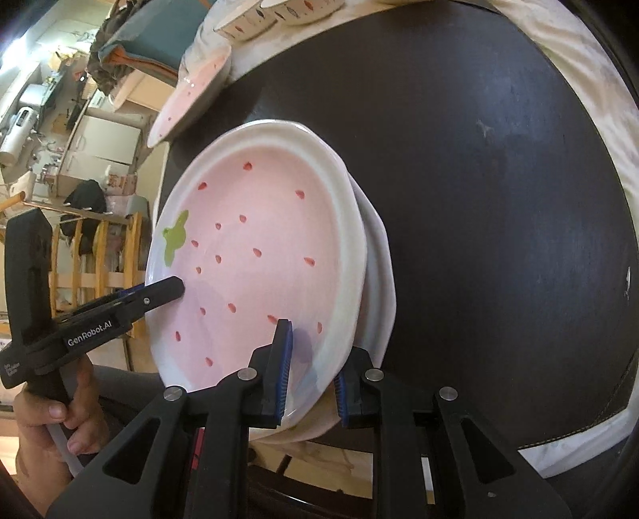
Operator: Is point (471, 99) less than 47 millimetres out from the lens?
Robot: No.
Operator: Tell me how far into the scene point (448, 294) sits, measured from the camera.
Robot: Seen from the camera, point (448, 294) lies at a depth of 118 millimetres.
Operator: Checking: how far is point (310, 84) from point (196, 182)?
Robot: distance from point (310, 84) to point (196, 182) is roughly 134 millimetres
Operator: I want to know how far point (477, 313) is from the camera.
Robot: The camera sees point (477, 313) at a depth of 108 millimetres.
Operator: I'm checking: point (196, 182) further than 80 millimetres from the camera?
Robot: Yes.
